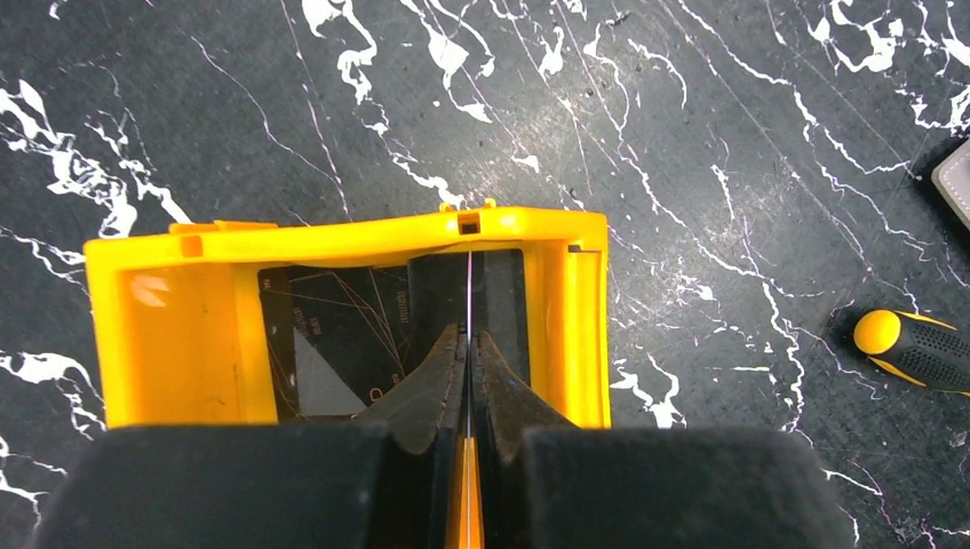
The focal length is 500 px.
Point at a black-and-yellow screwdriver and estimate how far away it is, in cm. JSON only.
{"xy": [917, 348], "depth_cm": 21.0}
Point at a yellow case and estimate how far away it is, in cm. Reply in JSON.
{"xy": [183, 355], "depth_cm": 18.8}
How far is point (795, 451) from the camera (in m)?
0.03
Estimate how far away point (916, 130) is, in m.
0.23
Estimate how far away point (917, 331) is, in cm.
21.1
